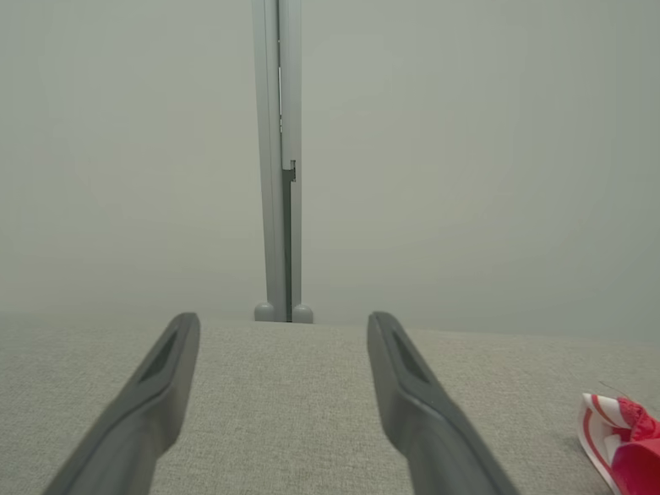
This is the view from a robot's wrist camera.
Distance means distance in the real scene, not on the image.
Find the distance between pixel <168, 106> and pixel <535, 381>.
63.3 centimetres
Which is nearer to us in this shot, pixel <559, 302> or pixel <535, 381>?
pixel <535, 381>
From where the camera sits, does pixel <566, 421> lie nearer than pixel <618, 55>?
yes
